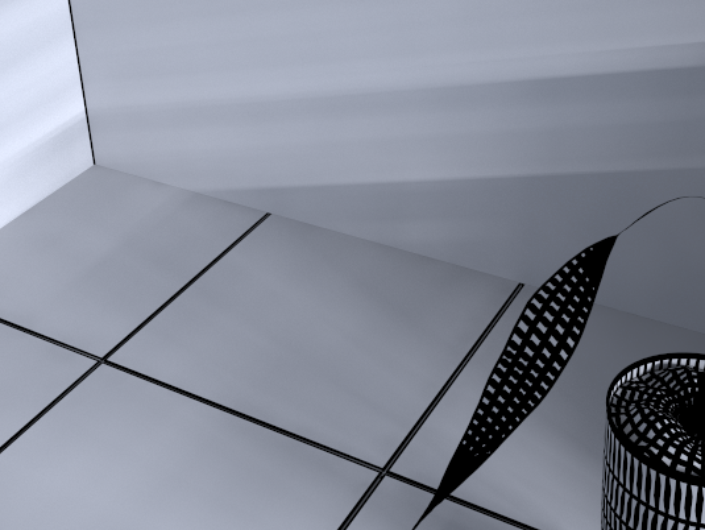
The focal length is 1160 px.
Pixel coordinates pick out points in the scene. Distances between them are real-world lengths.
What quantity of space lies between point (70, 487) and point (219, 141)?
3.07ft

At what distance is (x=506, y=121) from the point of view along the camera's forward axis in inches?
87.3

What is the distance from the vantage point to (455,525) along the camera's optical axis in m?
1.88

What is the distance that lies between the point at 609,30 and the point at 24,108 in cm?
133

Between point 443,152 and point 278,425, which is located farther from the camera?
point 443,152

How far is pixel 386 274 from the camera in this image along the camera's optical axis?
2.44m

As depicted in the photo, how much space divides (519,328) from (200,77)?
5.19 feet

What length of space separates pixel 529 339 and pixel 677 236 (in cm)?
115

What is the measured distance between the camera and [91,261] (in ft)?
8.23

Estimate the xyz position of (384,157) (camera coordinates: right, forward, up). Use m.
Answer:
(0.07, 2.41, 0.22)

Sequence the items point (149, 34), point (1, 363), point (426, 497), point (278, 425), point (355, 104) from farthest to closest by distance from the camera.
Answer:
point (149, 34)
point (355, 104)
point (1, 363)
point (278, 425)
point (426, 497)

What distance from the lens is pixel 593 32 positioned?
2037 millimetres

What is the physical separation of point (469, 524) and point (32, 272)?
1.12m

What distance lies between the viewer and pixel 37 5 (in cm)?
254

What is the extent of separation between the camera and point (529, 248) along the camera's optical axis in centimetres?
235

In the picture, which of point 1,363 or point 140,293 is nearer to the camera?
point 1,363

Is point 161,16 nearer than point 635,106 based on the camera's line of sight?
No

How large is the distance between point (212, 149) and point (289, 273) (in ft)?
1.26

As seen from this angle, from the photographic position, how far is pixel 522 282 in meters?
2.40

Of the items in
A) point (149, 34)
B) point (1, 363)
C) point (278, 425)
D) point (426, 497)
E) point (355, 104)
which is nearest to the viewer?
point (426, 497)

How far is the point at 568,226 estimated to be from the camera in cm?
227

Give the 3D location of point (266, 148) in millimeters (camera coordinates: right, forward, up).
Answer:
(-188, 2556, 256)

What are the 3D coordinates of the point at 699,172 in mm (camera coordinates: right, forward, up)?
(600, 2083, 165)
